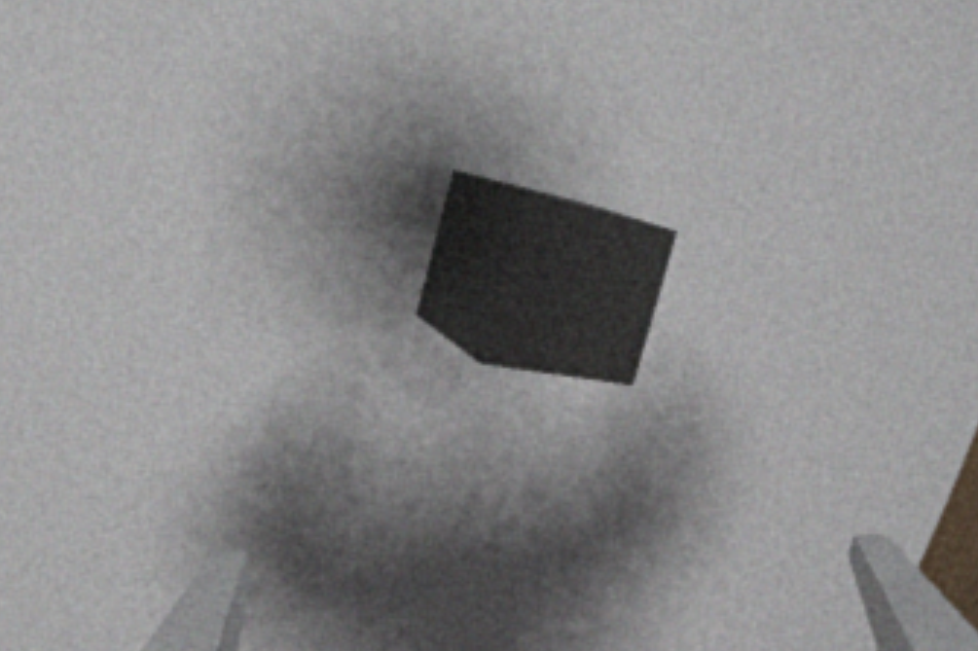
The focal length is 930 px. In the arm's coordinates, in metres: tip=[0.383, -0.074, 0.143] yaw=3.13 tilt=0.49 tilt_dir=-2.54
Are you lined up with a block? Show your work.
Block: at (544, 281)
Going straight down, the gripper lands at: (326, 322)
Gap right in the image ≈ 0.041 m
Gap up in the image ≈ 0.016 m
Image right, in the arm's axes = (cos(yaw), sin(yaw)) = (cos(3.13), sin(3.13)) = (-1.000, 0.012)
Image up, in the arm's axes = (-sin(yaw), cos(yaw)) = (-0.012, -1.000)
Move = gap right · image right + gap up · image up = 0.041 · (-1.000, 0.012) + 0.016 · (-0.012, -1.000) = (-0.041, -0.016) m
Goal = tip + move = (0.383, -0.074) + (-0.041, -0.016) = (0.342, -0.090) m
Length of the move = √((-0.041)² + (-0.016)²) = 0.044 m
Lined up (within 0.02 m)? 0.044 ≥ 0.02, so no
